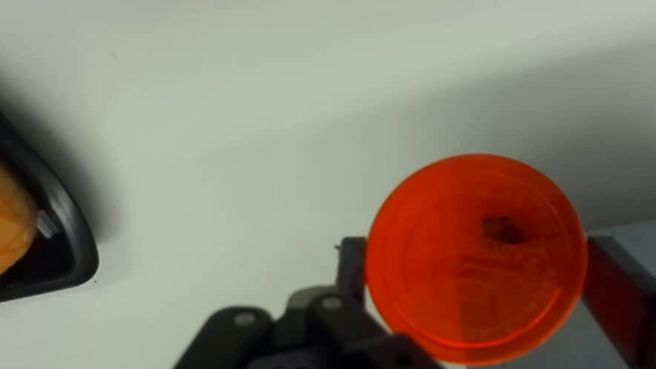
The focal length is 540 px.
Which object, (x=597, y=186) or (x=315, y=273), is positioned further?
(x=315, y=273)

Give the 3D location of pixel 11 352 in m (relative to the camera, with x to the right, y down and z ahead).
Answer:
(-0.263, 0.140, 0.473)

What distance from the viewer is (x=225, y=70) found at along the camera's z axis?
12.13 inches

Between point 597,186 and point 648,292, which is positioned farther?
point 597,186

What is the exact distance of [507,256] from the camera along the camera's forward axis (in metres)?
0.159

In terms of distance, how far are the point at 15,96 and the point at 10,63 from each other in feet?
0.067

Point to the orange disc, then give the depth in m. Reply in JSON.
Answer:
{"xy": [476, 259], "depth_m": 0.161}

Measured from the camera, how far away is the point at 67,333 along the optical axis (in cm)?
45.4

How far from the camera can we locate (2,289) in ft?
1.269

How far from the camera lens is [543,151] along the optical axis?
310 millimetres

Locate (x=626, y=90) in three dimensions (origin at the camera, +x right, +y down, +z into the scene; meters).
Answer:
(0.161, -0.051, 0.283)

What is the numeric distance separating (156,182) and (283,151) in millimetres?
89

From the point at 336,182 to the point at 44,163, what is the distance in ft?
0.559

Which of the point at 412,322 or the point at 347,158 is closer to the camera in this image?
the point at 412,322

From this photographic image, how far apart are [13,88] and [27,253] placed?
11.3cm

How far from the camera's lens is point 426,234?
6.42 inches

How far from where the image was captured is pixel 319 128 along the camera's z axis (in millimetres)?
321

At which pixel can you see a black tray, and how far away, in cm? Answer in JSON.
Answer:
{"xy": [65, 238], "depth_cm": 35.8}

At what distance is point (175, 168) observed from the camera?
1.154 feet
